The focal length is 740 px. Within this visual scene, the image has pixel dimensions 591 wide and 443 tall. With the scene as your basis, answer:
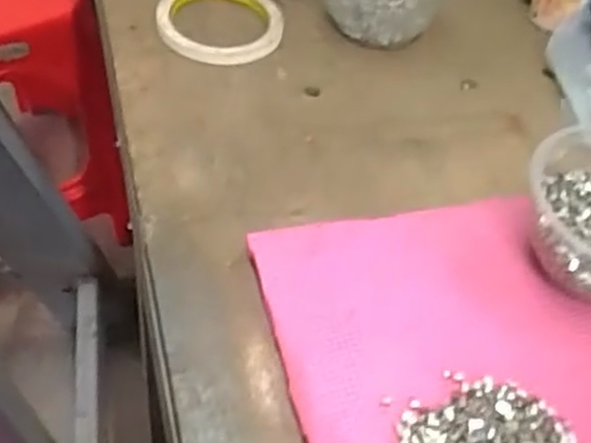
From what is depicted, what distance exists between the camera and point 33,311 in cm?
122.2

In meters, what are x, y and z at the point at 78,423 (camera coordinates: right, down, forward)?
(-0.267, 0.247, 0.944)

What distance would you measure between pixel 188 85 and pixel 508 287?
10.70 inches

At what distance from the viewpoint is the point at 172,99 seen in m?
0.534

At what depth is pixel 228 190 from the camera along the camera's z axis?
490mm

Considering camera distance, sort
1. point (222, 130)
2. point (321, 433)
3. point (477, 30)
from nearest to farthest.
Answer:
point (321, 433) → point (222, 130) → point (477, 30)

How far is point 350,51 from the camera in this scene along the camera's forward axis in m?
0.584

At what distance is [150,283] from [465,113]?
27.4 cm

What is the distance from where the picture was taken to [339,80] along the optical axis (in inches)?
22.02

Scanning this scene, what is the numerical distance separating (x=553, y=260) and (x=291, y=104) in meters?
0.222

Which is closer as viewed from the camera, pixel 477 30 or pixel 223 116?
pixel 223 116

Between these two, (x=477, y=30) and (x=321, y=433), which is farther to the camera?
(x=477, y=30)

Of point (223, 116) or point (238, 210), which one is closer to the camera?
point (238, 210)

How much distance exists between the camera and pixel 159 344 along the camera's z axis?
1.337 feet

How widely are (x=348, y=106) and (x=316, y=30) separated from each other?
0.093 metres

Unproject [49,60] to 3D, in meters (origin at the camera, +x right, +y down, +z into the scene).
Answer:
(-0.328, -0.217, 0.997)

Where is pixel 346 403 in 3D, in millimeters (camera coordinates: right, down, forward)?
(27, 92, 383)

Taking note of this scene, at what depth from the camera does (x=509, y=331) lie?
42.1 cm

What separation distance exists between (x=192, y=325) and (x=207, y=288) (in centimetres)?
2.7

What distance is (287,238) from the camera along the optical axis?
17.47 inches

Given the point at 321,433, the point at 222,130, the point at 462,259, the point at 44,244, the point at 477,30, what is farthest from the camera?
the point at 44,244

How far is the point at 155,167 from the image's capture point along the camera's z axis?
49.1 cm

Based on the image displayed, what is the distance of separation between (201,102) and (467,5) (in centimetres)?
26.8
